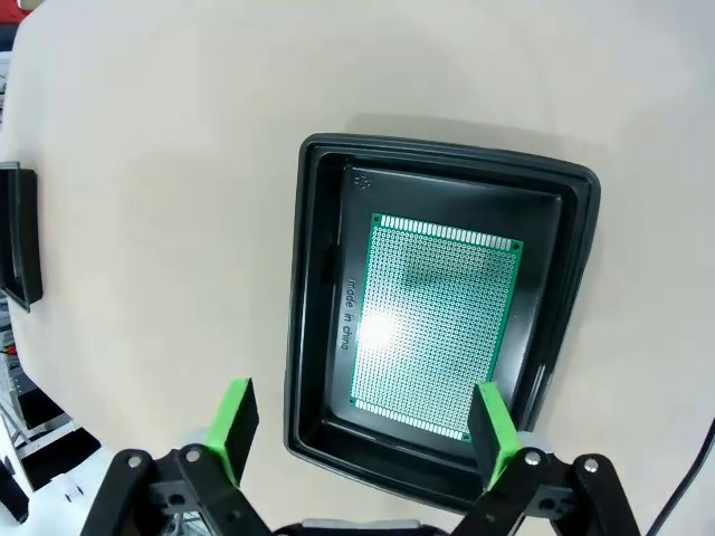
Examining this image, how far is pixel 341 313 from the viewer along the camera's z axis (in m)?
0.23

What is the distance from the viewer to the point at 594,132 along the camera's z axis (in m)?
0.16

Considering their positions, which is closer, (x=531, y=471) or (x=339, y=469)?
(x=531, y=471)

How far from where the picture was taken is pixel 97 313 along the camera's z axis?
1.151ft

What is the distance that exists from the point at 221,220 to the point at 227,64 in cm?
10.9

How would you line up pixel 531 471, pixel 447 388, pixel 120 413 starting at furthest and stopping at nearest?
pixel 120 413, pixel 447 388, pixel 531 471

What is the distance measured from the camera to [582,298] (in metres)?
0.18

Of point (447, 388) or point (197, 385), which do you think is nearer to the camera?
point (447, 388)

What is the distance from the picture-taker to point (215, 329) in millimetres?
284

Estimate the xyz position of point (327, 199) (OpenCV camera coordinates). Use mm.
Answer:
(-15, -42, 207)

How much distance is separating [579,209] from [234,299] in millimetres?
220

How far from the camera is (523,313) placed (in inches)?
7.70

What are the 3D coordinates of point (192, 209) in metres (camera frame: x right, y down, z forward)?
(-0.118, -0.050, 0.269)

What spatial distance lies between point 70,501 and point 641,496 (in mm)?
759

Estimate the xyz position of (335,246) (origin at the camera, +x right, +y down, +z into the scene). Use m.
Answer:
(-0.012, -0.019, 0.225)

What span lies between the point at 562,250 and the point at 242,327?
0.685 feet

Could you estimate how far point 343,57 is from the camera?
204mm

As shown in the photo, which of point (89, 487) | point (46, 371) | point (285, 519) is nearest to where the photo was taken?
point (285, 519)

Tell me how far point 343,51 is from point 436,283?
14.1 centimetres

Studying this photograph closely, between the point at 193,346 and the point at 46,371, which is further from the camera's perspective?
the point at 46,371

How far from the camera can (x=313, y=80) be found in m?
0.21

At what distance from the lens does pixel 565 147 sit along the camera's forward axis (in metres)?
0.17

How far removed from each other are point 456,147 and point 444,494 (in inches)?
7.27
